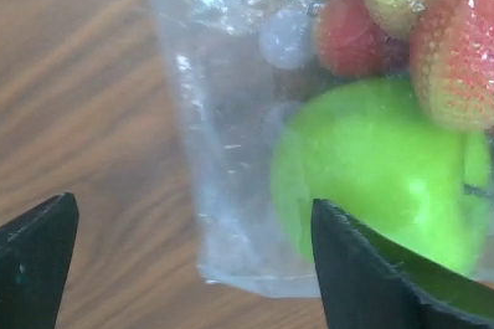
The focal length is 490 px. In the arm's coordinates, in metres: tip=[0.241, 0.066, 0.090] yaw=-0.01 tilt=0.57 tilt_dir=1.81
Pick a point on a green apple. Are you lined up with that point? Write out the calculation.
Green apple: at (416, 205)
Going straight down, the gripper lands at: (226, 131)
Gap right in the image ≈ 0.069 m
Gap up in the image ≈ 0.000 m
Image right, in the arm's axes = (cos(yaw), sin(yaw)) = (cos(-0.01), sin(-0.01)) = (1.000, -0.010)
Image up, in the arm's axes = (-sin(yaw), cos(yaw)) = (0.010, 1.000)
Move = gap right × image right + gap up × image up = 0.069 × (1.000, -0.010) + 0.000 × (0.010, 1.000) = (0.069, -0.001) m
Target = tip + move = (0.241, 0.066) + (0.069, -0.001) = (0.310, 0.065) m
Length of the move = √(0.069² + (-0.001)²) = 0.069 m
Lined up (within 0.02 m)? 0.069 ≥ 0.02, so no
